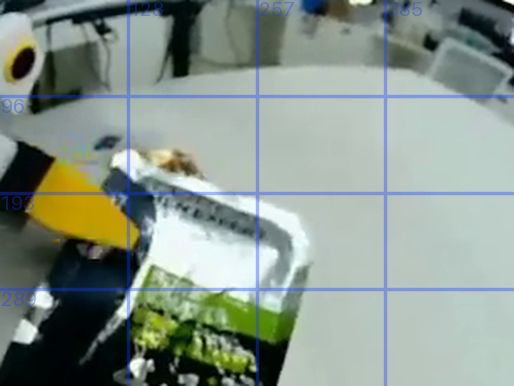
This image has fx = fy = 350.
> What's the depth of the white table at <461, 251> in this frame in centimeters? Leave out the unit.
23.0
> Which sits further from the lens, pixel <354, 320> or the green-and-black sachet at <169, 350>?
pixel <354, 320>
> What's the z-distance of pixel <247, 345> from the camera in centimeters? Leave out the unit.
13.2
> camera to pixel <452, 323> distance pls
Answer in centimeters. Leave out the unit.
17.0
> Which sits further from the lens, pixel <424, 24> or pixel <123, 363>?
pixel <424, 24>
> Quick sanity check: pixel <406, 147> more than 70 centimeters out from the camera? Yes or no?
no
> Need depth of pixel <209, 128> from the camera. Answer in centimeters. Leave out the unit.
33.8
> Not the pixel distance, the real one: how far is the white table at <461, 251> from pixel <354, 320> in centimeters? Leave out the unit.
12.5
